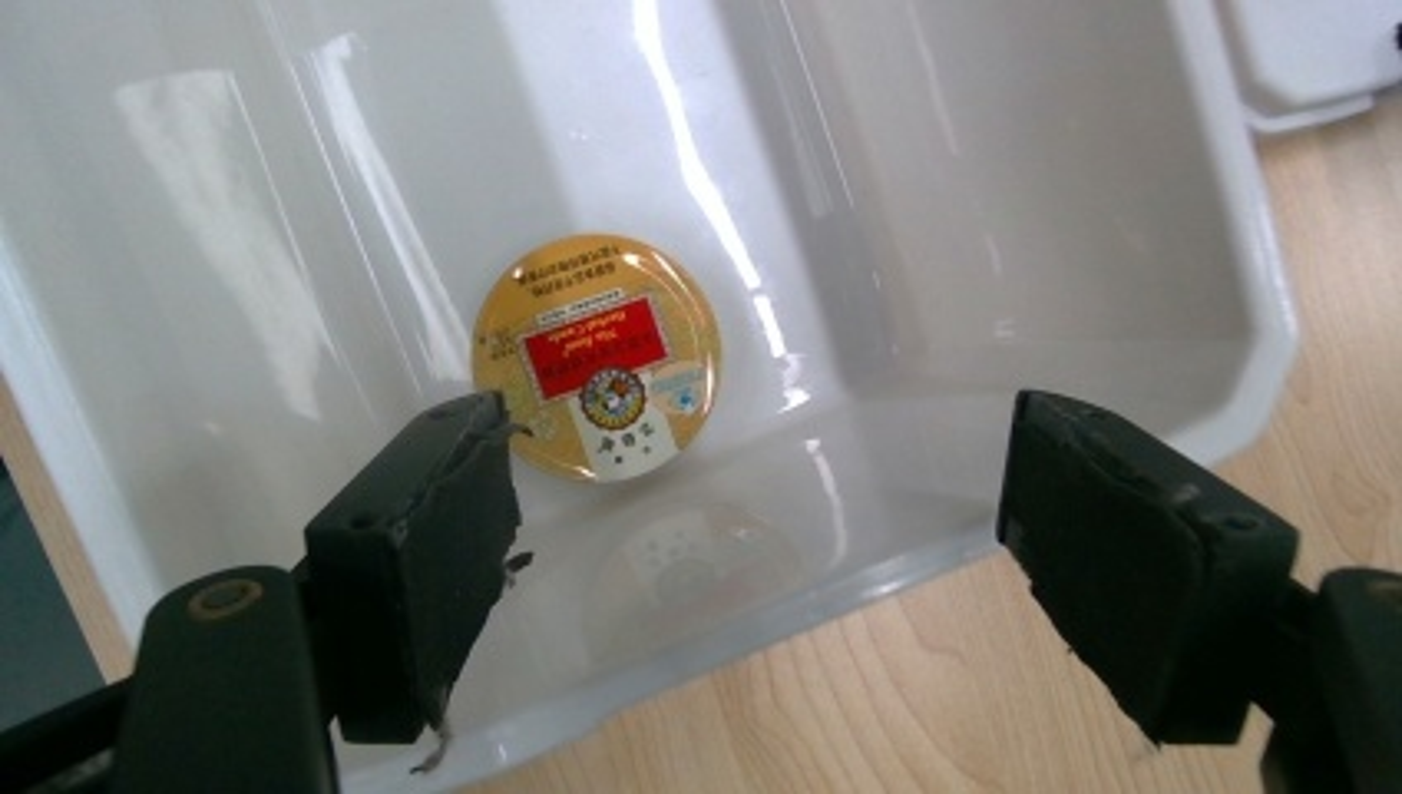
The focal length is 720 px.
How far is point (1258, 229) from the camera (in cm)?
11.2
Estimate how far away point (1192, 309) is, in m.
0.127
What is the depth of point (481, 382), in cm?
19.7
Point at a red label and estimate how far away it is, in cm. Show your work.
Position in the image: (616, 339)
Edge pixels: (532, 369), (657, 326)
Size in the image = √((657 - 532)² + (369 - 326)²) = 132 px
Actual size ≈ 3.6 cm
Distance from the camera = focal length × actual size / size in the image = 720 × 3.6 / 132 = 19.6 cm
